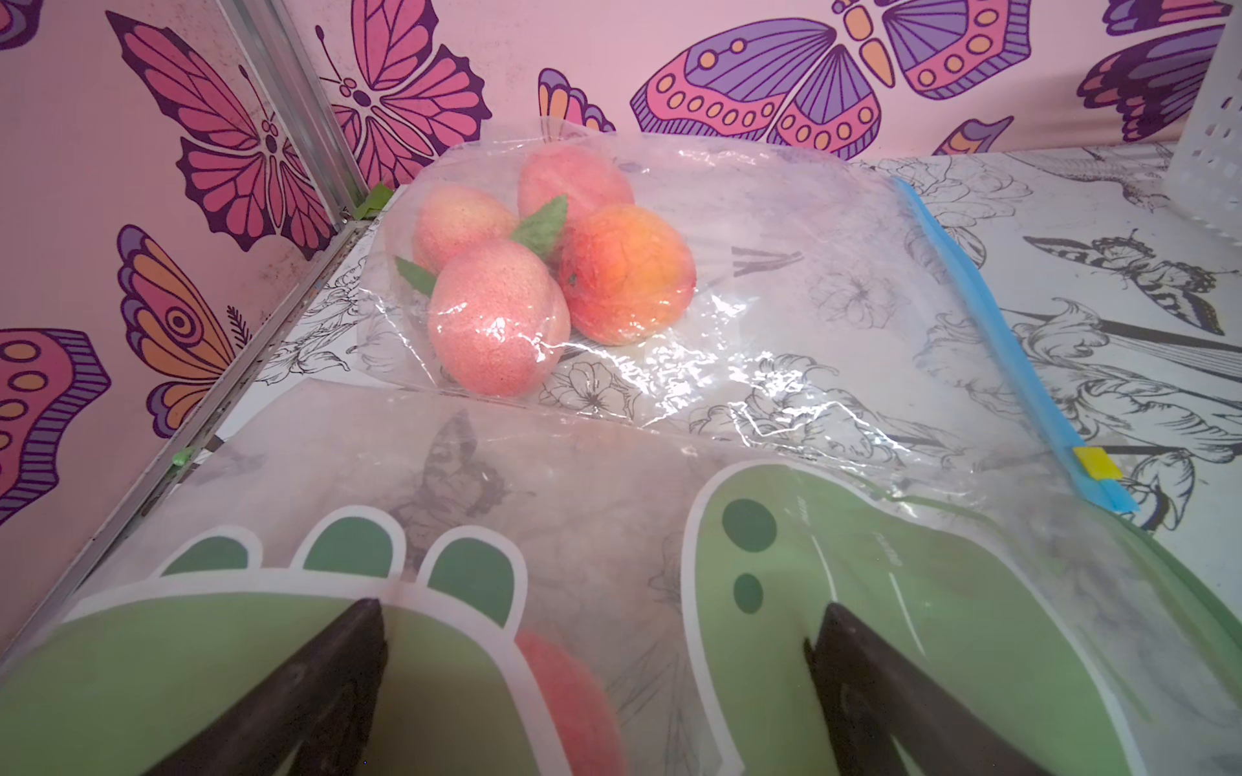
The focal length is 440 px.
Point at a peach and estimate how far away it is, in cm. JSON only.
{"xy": [627, 262], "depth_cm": 20.9}
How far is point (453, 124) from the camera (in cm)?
40.8
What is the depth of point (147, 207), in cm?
28.0
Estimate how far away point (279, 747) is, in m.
0.06
